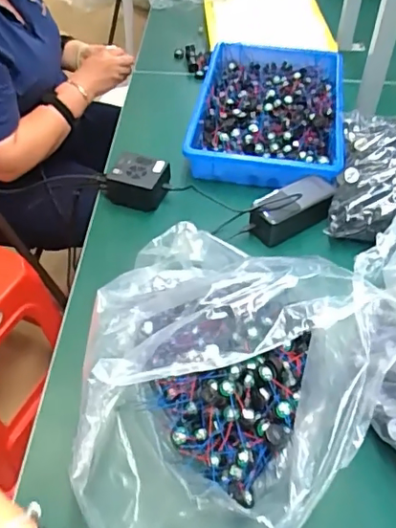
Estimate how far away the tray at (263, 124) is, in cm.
94.5
